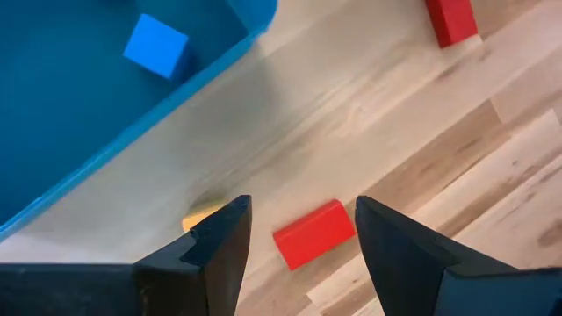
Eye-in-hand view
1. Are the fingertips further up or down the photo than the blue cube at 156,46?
down
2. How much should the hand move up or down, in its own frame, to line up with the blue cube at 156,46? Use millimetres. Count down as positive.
-62
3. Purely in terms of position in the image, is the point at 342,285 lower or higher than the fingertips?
lower
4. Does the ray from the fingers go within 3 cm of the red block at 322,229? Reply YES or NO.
NO
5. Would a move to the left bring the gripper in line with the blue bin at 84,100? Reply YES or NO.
YES
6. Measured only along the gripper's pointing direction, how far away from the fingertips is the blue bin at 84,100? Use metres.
0.103
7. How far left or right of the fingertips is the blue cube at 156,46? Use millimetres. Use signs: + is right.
-88
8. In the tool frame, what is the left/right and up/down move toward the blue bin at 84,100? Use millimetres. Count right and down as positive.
(-150, -28)
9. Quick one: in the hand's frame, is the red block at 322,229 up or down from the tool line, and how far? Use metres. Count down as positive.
0.071
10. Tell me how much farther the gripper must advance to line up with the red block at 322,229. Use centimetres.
9.4
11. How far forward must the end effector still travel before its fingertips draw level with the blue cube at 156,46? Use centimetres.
9.1
